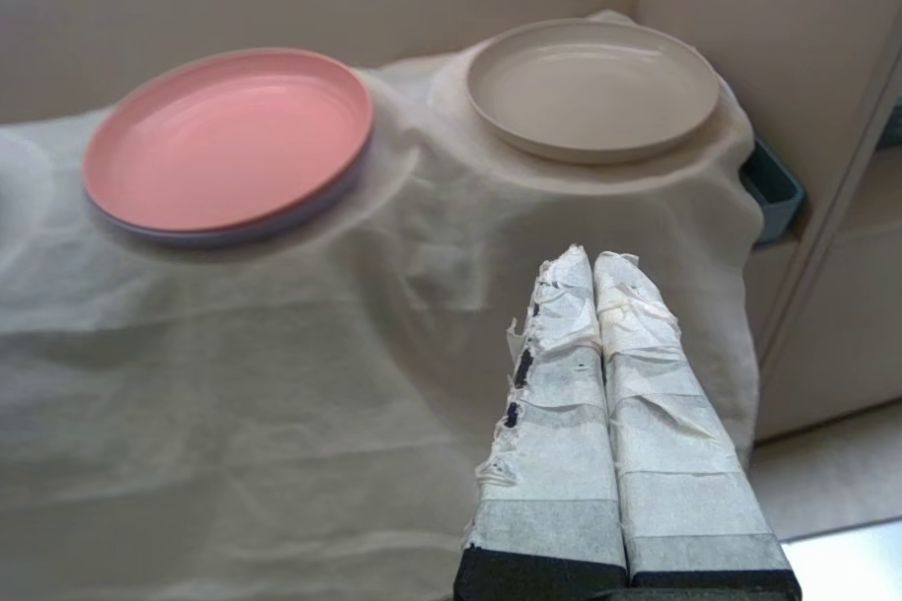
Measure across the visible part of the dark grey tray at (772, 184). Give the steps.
Real span: about 8.5 cm
Opposite edges: (760, 138), (785, 233)
Apparent span = sqrt((785 - 760)^2 + (233 - 138)^2) = 98 px
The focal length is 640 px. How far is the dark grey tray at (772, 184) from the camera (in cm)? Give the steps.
Distance = focal length * real span / apparent span = 640 * 8.5 / 98 = 55.5 cm
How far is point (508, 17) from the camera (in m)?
0.68
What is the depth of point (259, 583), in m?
0.44
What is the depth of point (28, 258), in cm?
40.8
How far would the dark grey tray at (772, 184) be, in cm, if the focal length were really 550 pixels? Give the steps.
Distance = focal length * real span / apparent span = 550 * 8.5 / 98 = 47.7 cm
